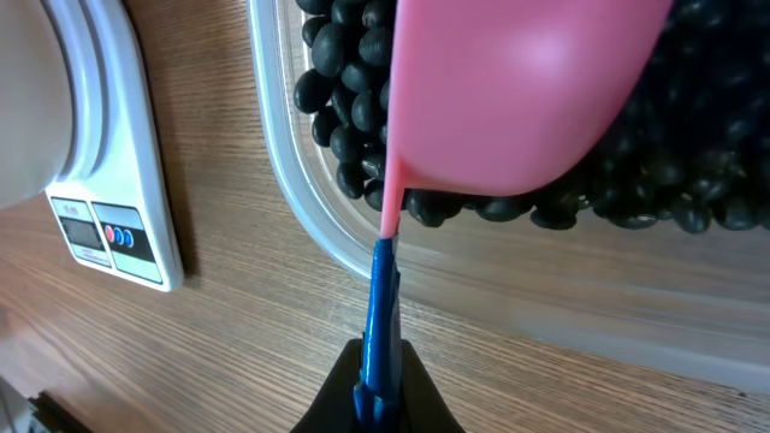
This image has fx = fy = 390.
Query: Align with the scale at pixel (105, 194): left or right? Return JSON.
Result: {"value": "left"}
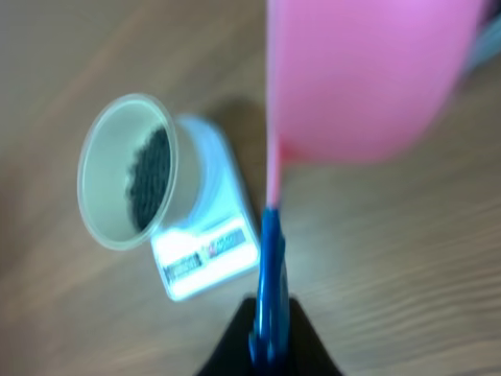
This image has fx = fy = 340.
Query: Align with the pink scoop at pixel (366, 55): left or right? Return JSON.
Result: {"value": "right"}
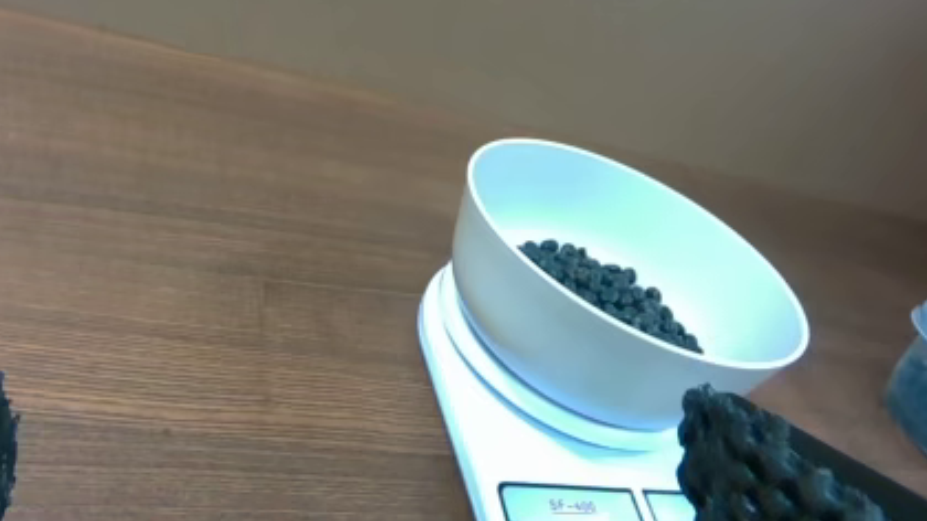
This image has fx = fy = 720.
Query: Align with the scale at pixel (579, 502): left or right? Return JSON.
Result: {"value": "right"}
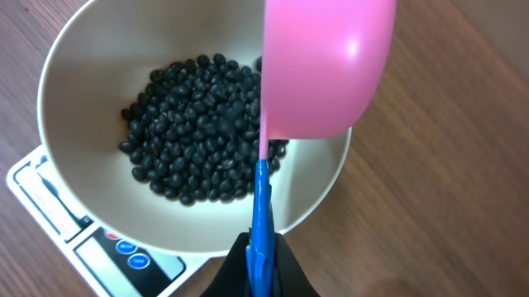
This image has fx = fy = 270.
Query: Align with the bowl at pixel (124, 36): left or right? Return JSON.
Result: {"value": "left"}
